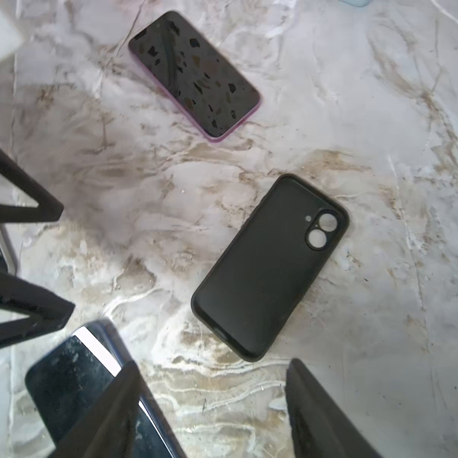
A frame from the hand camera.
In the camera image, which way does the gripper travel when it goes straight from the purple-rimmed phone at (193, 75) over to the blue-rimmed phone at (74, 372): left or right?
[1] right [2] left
2
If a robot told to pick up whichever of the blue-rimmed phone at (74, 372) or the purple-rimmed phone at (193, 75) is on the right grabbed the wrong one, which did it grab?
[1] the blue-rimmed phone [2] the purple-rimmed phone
1
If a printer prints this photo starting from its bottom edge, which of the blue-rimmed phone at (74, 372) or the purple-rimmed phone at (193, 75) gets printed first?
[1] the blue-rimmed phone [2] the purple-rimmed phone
1
